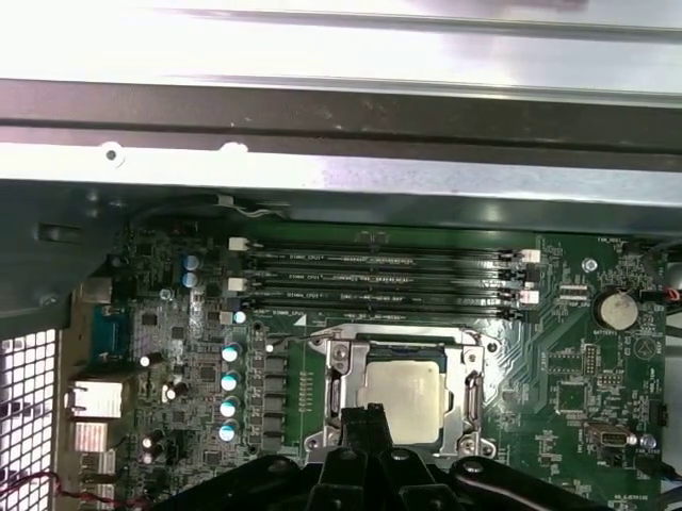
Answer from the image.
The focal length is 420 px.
Looking at this photo, is the spot at pixel (538, 45) farther from the camera than the spot at pixel (37, 197)? Format: JSON
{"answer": true}
Estimate the true distance between the spot at pixel (153, 395) and the spot at pixel (37, 197). [inches] Format: JSON
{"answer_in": 5.2}
Depth reading at the spot at pixel (649, 452)? [inches] Format: JSON
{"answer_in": 8.9}
